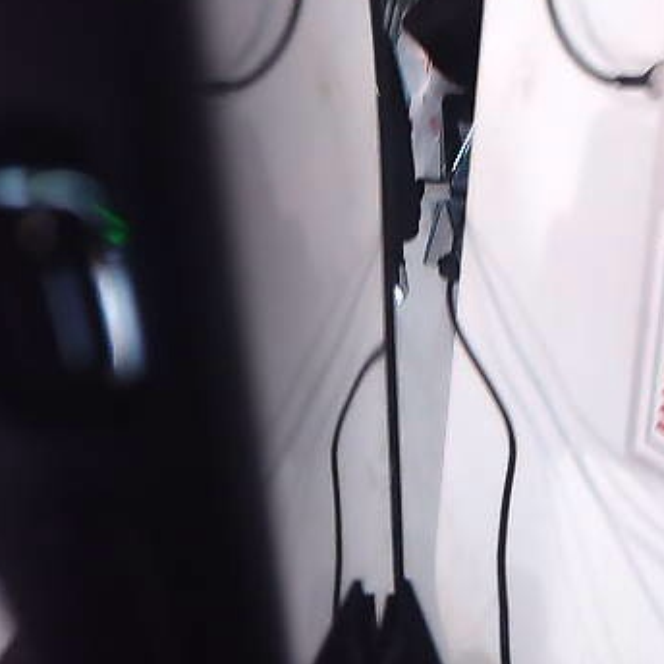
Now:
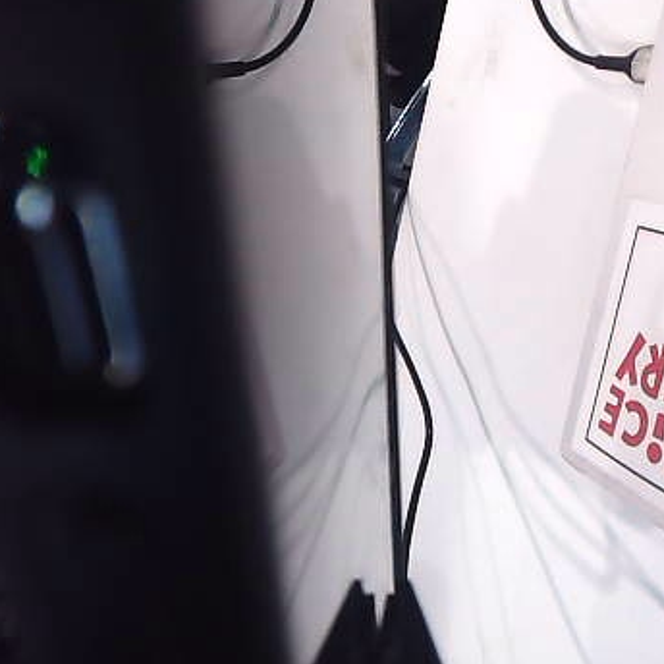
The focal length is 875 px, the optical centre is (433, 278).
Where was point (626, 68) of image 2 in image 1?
[644, 85]
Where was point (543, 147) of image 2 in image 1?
[582, 164]
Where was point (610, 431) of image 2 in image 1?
out of view
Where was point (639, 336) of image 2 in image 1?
out of view
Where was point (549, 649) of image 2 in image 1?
[643, 644]
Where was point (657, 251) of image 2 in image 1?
out of view
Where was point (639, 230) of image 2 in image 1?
out of view
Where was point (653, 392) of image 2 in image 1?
out of view
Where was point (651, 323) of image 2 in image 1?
out of view
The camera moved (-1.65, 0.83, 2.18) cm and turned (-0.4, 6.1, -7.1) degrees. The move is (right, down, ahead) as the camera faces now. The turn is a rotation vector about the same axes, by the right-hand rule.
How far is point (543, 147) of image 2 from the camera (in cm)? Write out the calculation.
Match in image 1: (582, 164)
Lens distortion: small
Corrected for the turn = (582, 164) rotated by (0.4, -6.1, 7.1) degrees = (501, 173)
Shift in x = 501 − 543 = -42 px
Pixels from centre = 501 − 433 = 68 px
Depth = (focal length × move right − pixels from centre × move ahead) ÷ shift = (875 × (-1.65) − 68 × 2.18) ÷ (-42) = (-1443.75 − 148.24) ÷ (-42) = -1591.99 ÷ (-42) = 37.9 cm
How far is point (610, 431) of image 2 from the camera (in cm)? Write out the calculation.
Match in image 1: out of view, so can't triangulate
Estimated depth ≈ 29.2 cm
